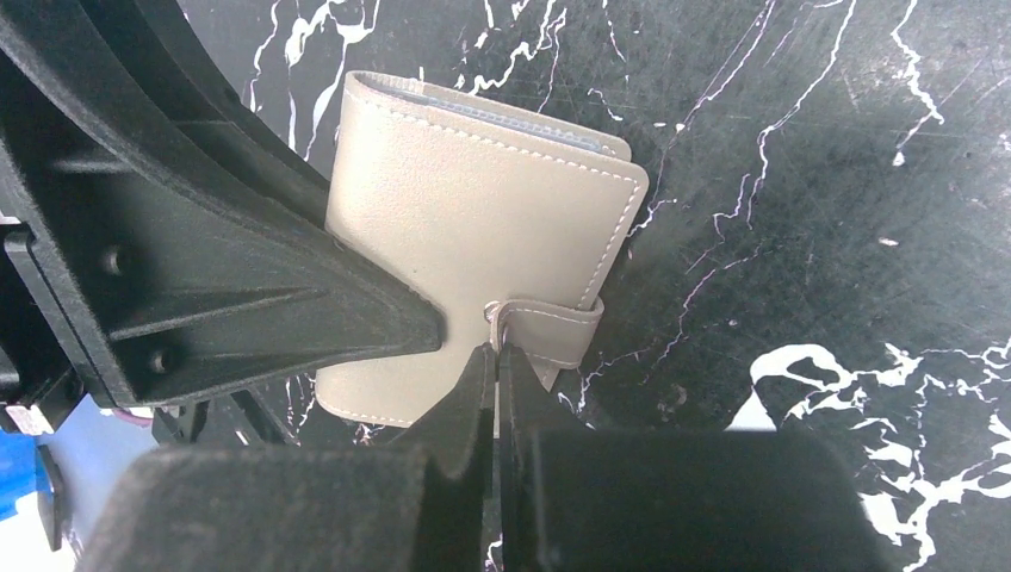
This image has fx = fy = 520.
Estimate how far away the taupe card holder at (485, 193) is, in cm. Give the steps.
Actual span ≈ 6.9 cm
Edge pixels: (346, 244), (603, 280)
Span in pixels = √((603 − 346)² + (280 − 244)²) = 260 px
Depth = focal length × actual span / span in pixels = 520 × 6.9 / 260 = 13.8 cm
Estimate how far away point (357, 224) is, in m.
0.131
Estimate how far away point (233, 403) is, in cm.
32.3
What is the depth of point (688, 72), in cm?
12.9
